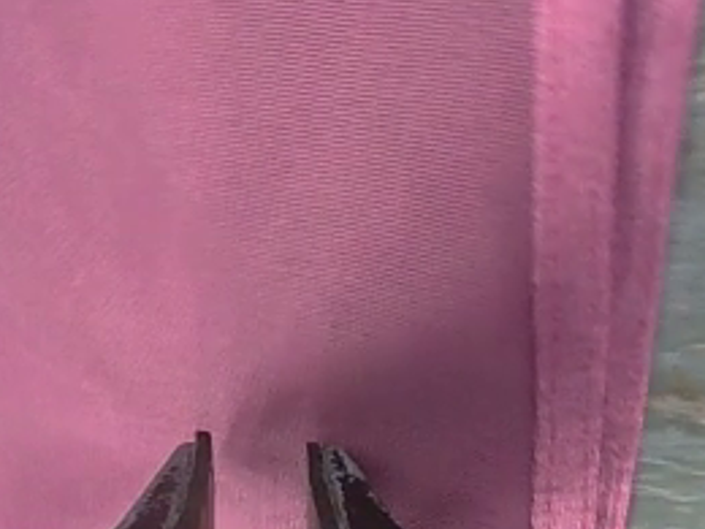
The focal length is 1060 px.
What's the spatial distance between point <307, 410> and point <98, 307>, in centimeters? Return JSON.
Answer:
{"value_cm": 3.6}
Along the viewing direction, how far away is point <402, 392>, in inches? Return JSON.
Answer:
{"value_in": 5.6}
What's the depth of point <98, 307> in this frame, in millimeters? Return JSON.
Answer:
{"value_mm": 157}
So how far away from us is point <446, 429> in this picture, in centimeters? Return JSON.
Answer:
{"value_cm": 14.1}
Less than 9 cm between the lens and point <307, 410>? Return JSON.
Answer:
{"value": false}
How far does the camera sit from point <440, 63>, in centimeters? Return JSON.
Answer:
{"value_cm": 12.2}
